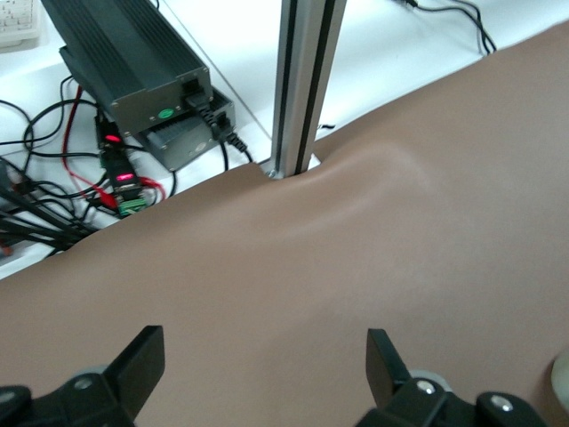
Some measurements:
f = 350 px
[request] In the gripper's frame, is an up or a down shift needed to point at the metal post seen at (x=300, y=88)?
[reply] up
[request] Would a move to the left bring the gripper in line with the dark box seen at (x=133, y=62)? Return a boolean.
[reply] True
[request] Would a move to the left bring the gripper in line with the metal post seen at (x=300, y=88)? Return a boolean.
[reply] False
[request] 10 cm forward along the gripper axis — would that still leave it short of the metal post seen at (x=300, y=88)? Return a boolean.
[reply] True
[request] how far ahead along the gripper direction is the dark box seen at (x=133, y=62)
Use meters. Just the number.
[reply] 0.254
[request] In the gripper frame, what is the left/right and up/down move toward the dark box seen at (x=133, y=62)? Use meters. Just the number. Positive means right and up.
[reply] -0.169, 0.221
